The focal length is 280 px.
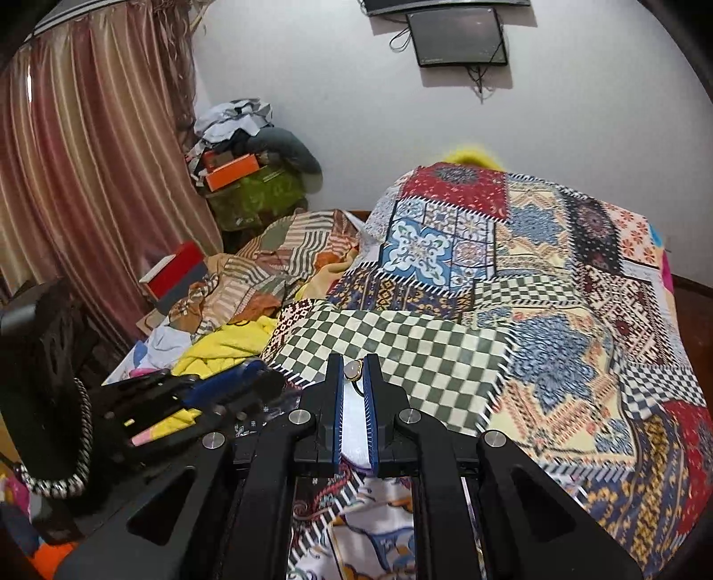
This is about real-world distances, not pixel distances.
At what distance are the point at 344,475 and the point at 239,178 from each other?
4.613 ft

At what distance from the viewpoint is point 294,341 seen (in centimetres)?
32.1

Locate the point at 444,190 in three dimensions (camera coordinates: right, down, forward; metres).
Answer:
(0.206, -0.224, 0.535)

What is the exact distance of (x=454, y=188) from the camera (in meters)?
0.535

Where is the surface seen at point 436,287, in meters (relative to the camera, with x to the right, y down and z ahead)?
(0.146, -0.012, 0.441)

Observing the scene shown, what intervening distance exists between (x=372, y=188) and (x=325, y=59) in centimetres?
80.0

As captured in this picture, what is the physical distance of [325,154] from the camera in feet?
4.735

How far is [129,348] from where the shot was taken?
1232mm

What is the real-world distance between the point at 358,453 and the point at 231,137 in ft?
4.900

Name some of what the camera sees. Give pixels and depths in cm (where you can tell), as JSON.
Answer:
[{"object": "box", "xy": [354, 428], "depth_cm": 21.6}, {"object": "curtain", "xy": [89, 179]}, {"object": "pale stone", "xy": [353, 369]}]

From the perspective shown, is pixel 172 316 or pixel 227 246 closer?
pixel 172 316

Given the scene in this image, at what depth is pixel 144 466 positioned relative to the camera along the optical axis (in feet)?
0.254

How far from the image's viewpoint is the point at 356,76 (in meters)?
1.047

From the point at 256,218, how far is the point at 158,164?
771 millimetres

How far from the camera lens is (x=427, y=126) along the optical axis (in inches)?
43.21

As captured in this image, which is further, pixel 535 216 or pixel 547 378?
pixel 535 216

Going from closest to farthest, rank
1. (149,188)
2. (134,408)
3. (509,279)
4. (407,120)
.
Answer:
(134,408) → (509,279) → (407,120) → (149,188)

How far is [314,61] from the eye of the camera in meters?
1.055
